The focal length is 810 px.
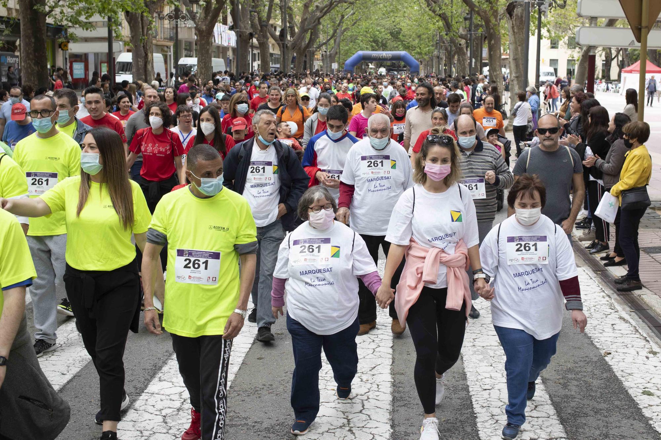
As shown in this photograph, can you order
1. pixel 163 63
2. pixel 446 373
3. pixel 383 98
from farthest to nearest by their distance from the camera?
pixel 163 63 → pixel 383 98 → pixel 446 373

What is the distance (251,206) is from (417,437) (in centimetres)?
269

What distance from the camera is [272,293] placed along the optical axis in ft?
16.9

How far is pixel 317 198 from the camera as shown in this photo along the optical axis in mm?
4941

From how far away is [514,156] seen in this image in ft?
66.3

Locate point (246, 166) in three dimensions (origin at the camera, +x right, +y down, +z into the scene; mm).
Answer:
(-719, -459, 6922)

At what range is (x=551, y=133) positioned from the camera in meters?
6.80

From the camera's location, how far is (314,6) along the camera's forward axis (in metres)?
64.1

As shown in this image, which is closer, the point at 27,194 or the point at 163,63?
the point at 27,194

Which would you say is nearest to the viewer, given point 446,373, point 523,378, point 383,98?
point 523,378

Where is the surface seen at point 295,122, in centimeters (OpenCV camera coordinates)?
(-52, -147, 1210)

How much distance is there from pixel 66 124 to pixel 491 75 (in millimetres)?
29043

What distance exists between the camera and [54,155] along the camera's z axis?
6590mm

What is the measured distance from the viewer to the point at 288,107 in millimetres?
12188

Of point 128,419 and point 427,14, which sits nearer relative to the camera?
point 128,419

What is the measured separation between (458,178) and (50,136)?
3.50 m

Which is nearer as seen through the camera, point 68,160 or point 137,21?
point 68,160

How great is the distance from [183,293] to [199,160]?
0.74 metres

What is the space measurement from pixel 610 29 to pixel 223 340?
28.2 ft

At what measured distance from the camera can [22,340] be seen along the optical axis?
3645mm

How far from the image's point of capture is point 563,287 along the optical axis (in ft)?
16.1

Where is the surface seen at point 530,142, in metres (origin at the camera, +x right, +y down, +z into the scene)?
(2.42, -0.94, 9.73)

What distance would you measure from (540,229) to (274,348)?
2674 mm
